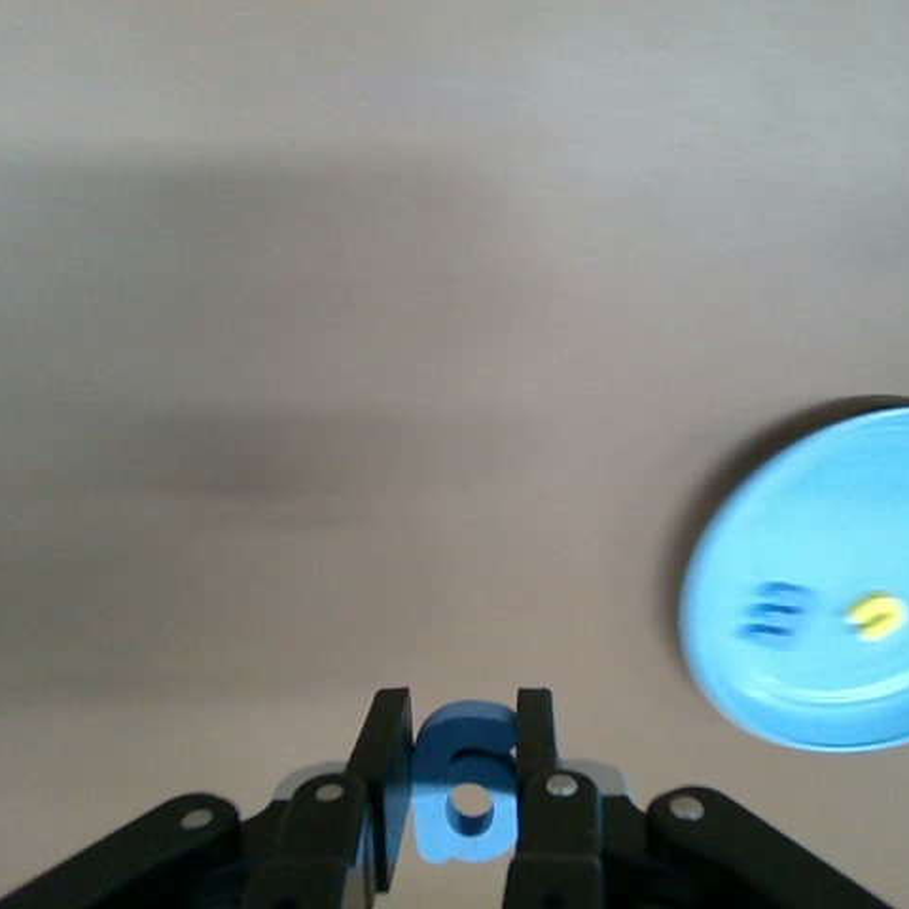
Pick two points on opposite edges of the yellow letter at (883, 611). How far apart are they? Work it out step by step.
Real size ≈ 2.7 cm
Edge pixels: (857, 630), (900, 599)
Size in pixels = √((900 - 857)² + (630 - 599)²) = 53 px
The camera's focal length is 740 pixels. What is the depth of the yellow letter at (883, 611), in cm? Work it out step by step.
Distance from the camera = focal length · real size / size in pixels = 740 · 2.7 / 53 = 37.7 cm
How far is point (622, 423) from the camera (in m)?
0.338
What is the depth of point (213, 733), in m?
0.393
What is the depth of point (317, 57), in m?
0.275
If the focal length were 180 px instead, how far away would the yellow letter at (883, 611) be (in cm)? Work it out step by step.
Distance from the camera = focal length · real size / size in pixels = 180 · 2.7 / 53 = 9.2 cm
